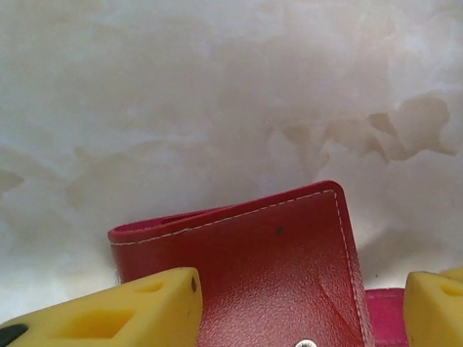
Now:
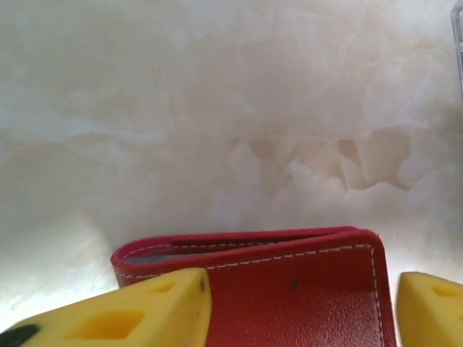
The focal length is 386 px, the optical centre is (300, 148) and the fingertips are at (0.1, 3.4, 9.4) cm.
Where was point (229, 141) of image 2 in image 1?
[263, 131]
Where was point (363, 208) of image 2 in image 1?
[409, 178]
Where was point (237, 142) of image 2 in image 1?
[272, 131]
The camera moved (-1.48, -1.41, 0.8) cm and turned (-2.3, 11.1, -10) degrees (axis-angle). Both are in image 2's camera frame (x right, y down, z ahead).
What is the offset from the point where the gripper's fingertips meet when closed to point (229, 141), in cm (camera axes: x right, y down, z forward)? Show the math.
Match in image 1: (263, 131)
Lens distortion: small
Without the rotation = (263, 131) rotated by (2.3, -11.1, 10) degrees = (190, 101)
Parallax in y = 101 − 141 = -40 px
Pixels from centre = 101 − 148 = -47 px
Depth = (focal length × move down − pixels from centre × move ahead) ÷ parallax = (386 × (-1.41) − (-47) × 0.8) ÷ (-40) = (-544.26 − (-37.6)) ÷ (-40) = -506.66 ÷ (-40) = 12.7 cm
Right of the camera = (x − centre x) × depth ÷ focal length = (229 − 300) × 12.7 ÷ 386 = -2.3 cm
Down from the camera = (y − centre y) × depth ÷ focal length = (141 − 148) × 12.7 ÷ 386 = -0.2 cm
Offset = (right, down, depth) − fingertips = (-2.3, -0.2, 12.7) − (0.1, 3.4, 9.4) = (-2.4, -3.6, 3.3) cm
Would closing now pinch that exact spot? no
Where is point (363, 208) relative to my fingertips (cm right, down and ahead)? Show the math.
Match in image 1: (409, 178)
Lens distortion: small
Without the rotation = (409, 178) rotated by (2.3, -11.1, 10) degrees = (326, 173)
Parallax in x = 326 − 363 = -37 px
Pixels from centre = 326 − 300 = 26 px
Depth = (focal length × move right − pixels from centre × move ahead) ÷ parallax = (386 × (-1.48) − 26 × 0.8) ÷ (-37) = (-571.28 − 20.8) ÷ (-37) = -592.08 ÷ (-37) = 16.0 cm
Right of the camera = (x − centre x) × depth ÷ focal length = (363 − 300) × 16.0 ÷ 386 = 2.6 cm
Down from the camera = (y − centre y) × depth ÷ focal length = (208 − 148) × 16.0 ÷ 386 = 2.5 cm
Offset = (right, down, depth) − fingertips = (2.6, 2.5, 16.0) − (0.1, 3.4, 9.4) = (2.5, -0.9, 6.6) cm
Would closing now pinch that exact spot? no
